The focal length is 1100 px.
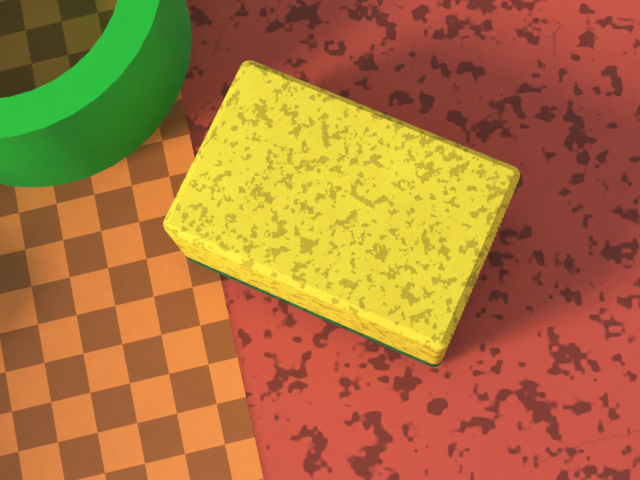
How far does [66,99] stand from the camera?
31.3 cm

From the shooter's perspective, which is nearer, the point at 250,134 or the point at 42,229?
the point at 250,134

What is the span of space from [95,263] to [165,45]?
73 mm

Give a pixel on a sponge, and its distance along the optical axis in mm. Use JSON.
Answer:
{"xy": [341, 211], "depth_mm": 308}

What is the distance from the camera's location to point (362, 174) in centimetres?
31.0

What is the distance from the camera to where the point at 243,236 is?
308 millimetres

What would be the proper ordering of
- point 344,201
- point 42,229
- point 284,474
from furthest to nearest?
point 42,229 → point 284,474 → point 344,201

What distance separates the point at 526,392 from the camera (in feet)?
1.09

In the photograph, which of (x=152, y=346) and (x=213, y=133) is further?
(x=152, y=346)

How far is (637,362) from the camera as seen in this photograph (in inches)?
13.15

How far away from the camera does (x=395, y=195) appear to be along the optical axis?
1.011 ft

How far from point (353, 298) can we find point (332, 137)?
0.05m

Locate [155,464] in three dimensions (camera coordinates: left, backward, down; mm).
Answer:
(50, -335, 68)

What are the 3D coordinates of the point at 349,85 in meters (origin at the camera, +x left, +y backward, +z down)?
(-0.010, -0.361, -0.051)

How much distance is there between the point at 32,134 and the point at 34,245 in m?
0.05

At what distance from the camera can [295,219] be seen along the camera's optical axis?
308mm

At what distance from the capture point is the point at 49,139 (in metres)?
0.32

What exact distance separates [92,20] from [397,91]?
0.11 m
